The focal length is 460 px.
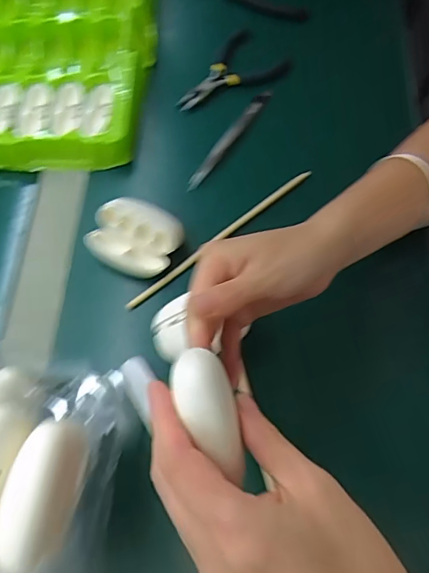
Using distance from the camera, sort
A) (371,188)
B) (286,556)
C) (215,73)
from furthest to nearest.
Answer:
(215,73) → (371,188) → (286,556)

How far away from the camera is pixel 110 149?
0.398 m

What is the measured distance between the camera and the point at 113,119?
1.304 feet

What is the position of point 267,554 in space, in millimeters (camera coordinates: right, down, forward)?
(19, 95, 170)

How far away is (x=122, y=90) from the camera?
1.402 ft

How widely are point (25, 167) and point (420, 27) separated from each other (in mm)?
479

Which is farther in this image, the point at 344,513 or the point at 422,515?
the point at 422,515

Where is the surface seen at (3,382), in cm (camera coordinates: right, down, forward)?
(-13.2, 6.0, 28.9)

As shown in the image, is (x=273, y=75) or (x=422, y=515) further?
(x=273, y=75)

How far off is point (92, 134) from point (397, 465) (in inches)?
14.59

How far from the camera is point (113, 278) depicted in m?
0.371

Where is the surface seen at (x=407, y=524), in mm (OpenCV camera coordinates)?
(143, 176, 355)

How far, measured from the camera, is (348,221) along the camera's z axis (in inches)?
11.57

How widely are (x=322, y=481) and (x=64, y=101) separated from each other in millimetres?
379

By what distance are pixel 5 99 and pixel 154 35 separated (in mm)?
156

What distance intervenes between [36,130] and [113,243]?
5.71 inches

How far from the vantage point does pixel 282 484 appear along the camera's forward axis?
19.8 cm

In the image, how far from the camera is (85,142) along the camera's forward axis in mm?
393

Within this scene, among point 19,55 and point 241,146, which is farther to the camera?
point 19,55

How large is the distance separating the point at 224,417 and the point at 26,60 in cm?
45.5

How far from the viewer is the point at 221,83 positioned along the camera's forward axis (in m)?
0.439

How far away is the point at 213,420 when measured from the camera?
19.9cm

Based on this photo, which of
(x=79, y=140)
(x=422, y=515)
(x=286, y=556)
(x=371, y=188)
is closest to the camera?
(x=286, y=556)
